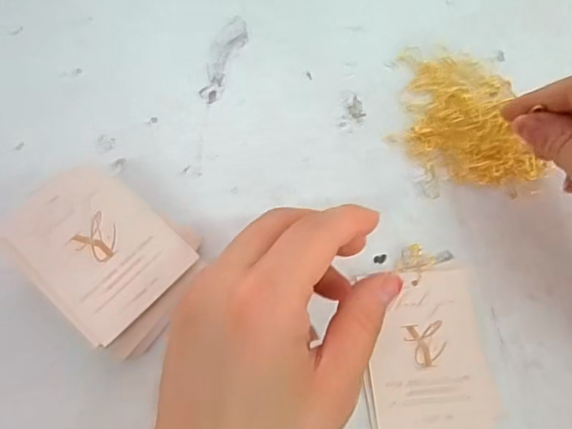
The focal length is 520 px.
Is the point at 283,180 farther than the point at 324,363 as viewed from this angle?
Yes

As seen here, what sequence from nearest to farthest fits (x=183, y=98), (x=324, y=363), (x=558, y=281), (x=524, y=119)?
(x=324, y=363) → (x=524, y=119) → (x=558, y=281) → (x=183, y=98)

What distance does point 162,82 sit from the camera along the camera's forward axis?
0.33 m

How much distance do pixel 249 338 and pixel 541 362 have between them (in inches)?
7.33

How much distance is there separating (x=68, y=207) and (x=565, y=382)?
268 mm

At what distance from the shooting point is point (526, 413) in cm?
27.1

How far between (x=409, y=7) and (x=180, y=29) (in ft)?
0.50

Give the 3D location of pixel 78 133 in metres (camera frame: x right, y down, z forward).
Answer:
(-0.126, -0.049, 0.310)

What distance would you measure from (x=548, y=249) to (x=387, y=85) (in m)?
0.13

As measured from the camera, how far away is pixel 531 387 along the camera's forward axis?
0.28 metres

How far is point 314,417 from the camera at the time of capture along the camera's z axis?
0.18m

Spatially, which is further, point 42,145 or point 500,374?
point 42,145

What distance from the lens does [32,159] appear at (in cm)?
29.9

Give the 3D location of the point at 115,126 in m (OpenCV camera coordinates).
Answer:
(-0.105, -0.054, 0.316)

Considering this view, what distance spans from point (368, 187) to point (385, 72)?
0.08 m

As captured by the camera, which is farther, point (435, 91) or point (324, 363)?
point (435, 91)

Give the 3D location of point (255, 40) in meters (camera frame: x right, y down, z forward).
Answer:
(-0.020, -0.114, 0.342)

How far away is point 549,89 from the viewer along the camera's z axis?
249 millimetres

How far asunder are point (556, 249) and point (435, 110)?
10.5 cm

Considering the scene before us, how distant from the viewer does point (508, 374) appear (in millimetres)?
277

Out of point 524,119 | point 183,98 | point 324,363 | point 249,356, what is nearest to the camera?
point 249,356

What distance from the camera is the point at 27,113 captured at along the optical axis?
0.32 meters

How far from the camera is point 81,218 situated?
254 millimetres
